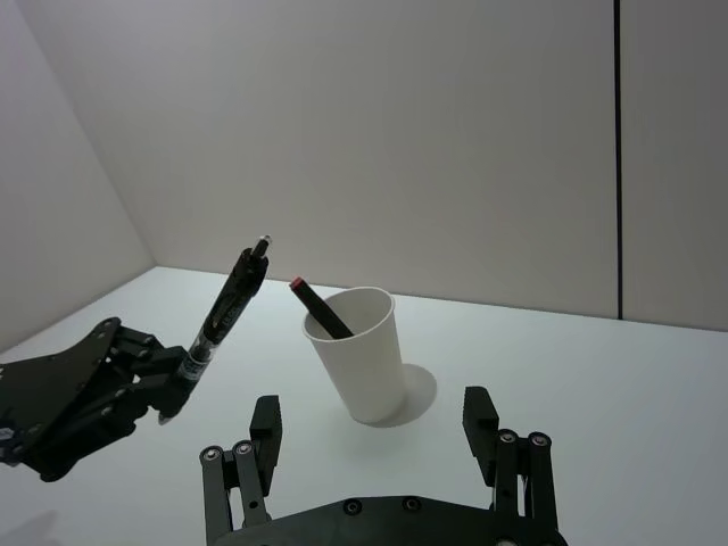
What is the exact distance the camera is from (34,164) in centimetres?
81.1

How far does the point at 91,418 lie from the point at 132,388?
2.4 centimetres

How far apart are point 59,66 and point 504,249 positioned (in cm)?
86.5

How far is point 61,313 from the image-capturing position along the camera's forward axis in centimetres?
88.0

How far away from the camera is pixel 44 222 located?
2.743 ft

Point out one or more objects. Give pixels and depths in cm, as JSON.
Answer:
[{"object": "cup", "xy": [361, 371], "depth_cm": 39.8}]

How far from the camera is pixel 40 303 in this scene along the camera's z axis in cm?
84.8

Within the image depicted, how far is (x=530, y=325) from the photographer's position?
1.676ft

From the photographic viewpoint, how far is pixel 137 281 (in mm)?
961

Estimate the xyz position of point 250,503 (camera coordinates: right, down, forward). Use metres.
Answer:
(-0.034, 0.071, 0.138)

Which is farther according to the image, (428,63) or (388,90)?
(388,90)

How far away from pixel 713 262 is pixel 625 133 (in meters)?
0.143

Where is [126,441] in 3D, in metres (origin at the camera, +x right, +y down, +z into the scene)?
(-0.285, 0.204, 0.539)

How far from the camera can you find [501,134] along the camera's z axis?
1.473 ft

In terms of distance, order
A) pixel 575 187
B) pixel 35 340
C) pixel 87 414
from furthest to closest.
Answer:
1. pixel 35 340
2. pixel 575 187
3. pixel 87 414

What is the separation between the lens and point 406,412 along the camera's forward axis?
17.56 inches

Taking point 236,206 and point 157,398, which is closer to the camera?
point 157,398

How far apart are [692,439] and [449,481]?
192mm
